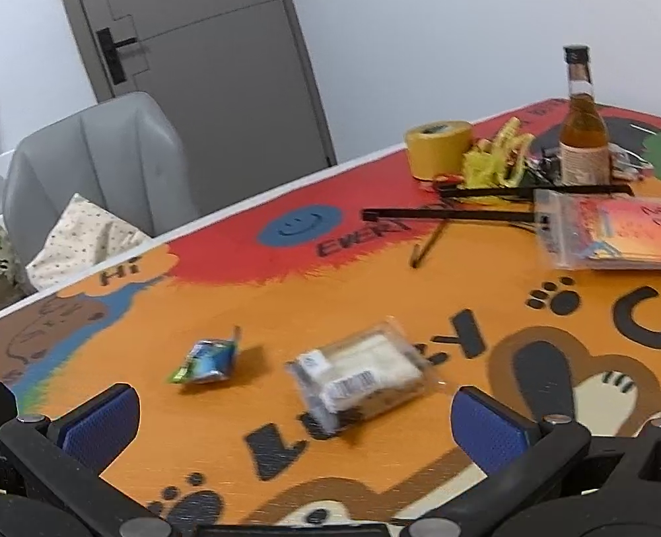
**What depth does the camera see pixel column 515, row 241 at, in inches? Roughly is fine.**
The depth is 16 in.

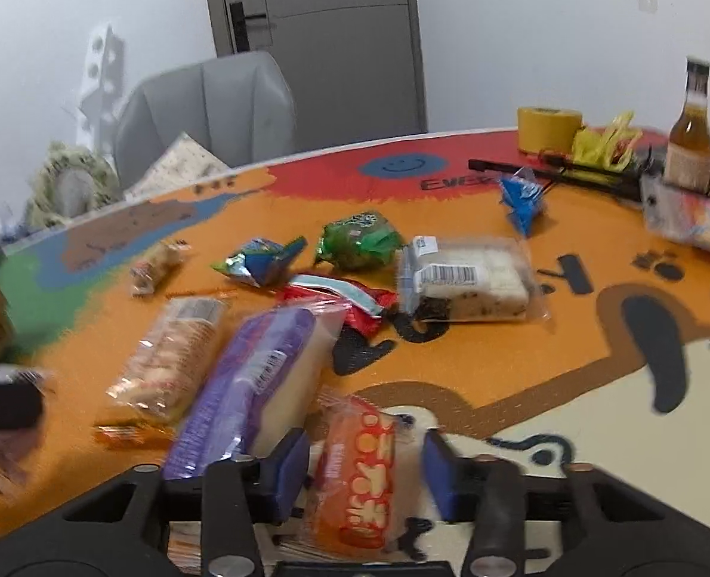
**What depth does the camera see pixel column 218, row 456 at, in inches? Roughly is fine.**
The depth is 5 in.

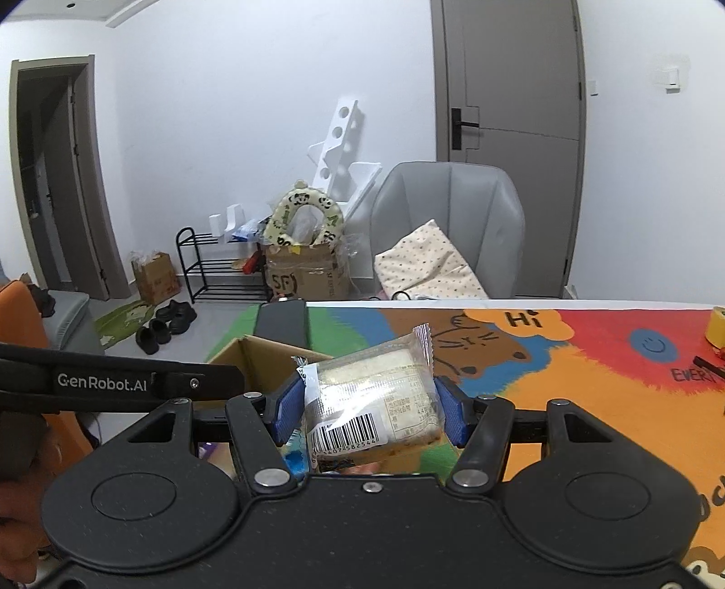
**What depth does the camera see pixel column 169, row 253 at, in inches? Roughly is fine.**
The depth is 87 in.

